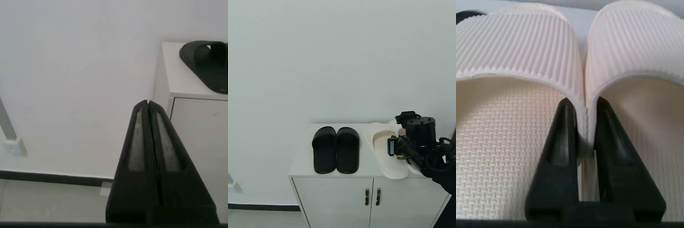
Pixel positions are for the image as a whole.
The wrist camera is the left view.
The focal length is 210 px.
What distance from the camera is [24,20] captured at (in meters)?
0.529

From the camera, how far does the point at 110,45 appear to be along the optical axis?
54.4 cm

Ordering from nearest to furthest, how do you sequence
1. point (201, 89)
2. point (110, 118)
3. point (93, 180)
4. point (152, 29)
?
point (201, 89) < point (152, 29) < point (110, 118) < point (93, 180)

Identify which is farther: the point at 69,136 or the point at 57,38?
the point at 69,136

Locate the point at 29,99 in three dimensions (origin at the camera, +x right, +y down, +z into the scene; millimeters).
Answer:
(-267, -47, 677)

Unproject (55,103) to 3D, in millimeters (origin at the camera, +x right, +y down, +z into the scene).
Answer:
(-186, -34, 676)

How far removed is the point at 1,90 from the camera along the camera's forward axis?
2.191 ft

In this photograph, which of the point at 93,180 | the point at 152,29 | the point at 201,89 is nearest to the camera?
the point at 201,89

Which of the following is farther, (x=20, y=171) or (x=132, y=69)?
(x=20, y=171)

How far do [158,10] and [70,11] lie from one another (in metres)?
0.212

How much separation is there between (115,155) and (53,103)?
0.307 metres

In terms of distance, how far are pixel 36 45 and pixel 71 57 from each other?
0.315ft

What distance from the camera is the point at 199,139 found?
1.221ft

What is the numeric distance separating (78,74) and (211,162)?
42.0 centimetres

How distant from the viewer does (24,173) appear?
923 millimetres

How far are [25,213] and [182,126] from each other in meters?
0.804

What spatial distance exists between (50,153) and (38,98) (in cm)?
26.8

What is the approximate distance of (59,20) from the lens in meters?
0.520

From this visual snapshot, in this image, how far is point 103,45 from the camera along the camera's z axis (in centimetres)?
54.7

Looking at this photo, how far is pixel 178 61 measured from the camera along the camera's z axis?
16.23 inches

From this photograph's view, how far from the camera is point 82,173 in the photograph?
35.59 inches

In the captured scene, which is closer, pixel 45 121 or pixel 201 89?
pixel 201 89

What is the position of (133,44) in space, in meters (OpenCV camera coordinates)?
(0.052, -0.182, 0.536)
